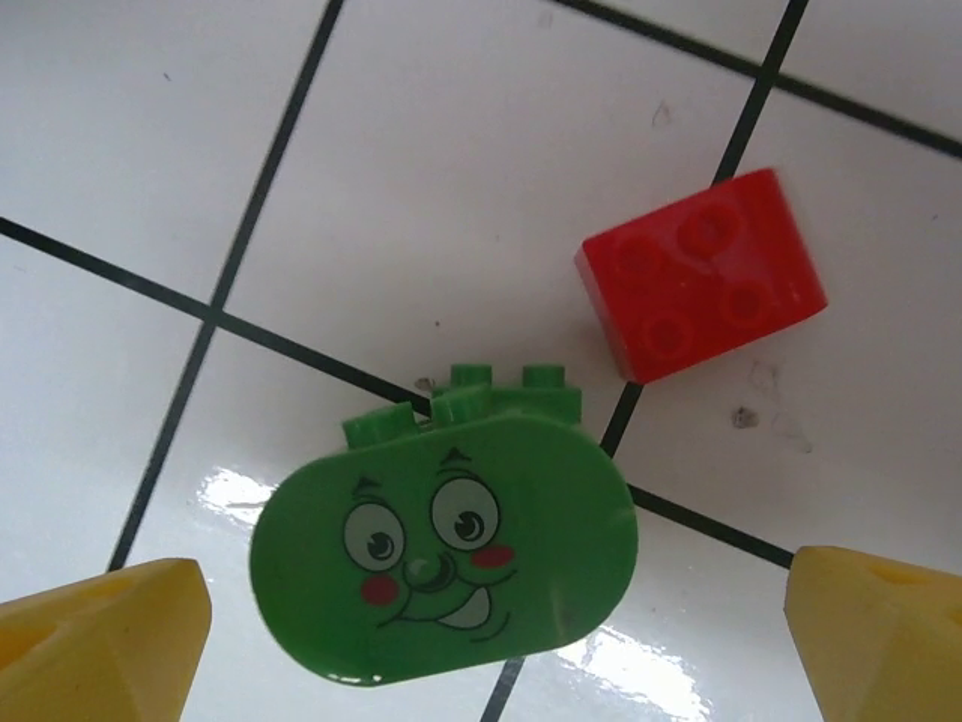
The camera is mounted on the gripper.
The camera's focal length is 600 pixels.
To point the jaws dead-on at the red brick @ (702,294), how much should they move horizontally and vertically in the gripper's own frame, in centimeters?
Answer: 4.2 to the right and 3.3 up
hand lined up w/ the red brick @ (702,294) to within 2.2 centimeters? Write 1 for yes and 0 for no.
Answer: 0
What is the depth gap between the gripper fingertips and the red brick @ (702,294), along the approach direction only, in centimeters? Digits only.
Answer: 4.3
